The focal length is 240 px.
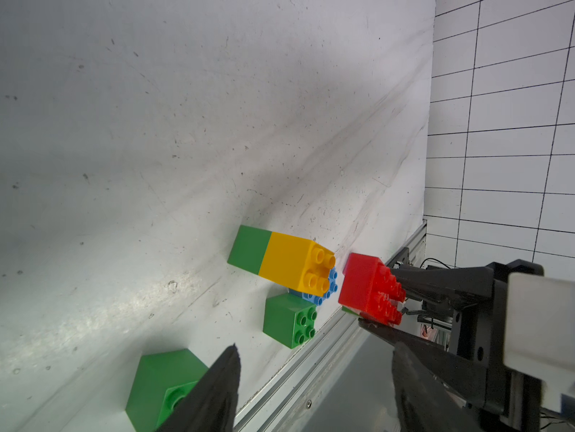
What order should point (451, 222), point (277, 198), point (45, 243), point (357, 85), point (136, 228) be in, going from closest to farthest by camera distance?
point (45, 243)
point (136, 228)
point (277, 198)
point (357, 85)
point (451, 222)

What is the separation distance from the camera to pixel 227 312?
0.21 meters

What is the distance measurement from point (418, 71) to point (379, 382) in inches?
25.03

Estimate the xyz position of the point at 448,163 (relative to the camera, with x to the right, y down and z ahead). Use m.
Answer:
(0.435, -0.131, 0.621)

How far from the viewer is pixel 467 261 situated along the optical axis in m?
0.63

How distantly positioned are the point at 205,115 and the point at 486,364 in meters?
0.23

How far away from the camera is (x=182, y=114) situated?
0.538ft

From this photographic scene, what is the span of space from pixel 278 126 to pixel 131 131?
0.12 meters

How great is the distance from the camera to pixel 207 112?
176 millimetres

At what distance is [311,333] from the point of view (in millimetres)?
232

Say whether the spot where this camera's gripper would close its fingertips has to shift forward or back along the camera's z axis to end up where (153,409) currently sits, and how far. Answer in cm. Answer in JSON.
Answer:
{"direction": "forward", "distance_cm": 4.3}

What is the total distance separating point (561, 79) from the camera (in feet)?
1.48

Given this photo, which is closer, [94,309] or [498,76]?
[94,309]

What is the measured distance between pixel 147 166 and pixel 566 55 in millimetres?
752

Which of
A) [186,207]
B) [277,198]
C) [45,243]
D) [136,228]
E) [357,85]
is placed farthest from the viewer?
[357,85]

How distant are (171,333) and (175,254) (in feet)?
0.17

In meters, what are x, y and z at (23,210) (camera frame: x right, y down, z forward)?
(-0.118, -0.002, 0.119)

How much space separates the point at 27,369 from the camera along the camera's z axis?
4.92 inches

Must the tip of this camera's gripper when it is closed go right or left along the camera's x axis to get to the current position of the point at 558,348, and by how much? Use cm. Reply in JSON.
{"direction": "right", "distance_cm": 8.4}

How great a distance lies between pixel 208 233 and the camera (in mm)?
186

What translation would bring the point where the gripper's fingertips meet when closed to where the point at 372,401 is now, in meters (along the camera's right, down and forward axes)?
(0.016, -0.003, -0.029)

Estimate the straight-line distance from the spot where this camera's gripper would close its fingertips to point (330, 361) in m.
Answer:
0.30

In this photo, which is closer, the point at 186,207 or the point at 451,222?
the point at 186,207

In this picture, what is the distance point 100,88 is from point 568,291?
0.728 feet

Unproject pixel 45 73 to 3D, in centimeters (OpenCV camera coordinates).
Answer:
(-10.9, -6.0, 11.9)

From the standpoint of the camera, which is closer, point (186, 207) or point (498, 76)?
point (186, 207)

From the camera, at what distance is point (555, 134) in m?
0.47
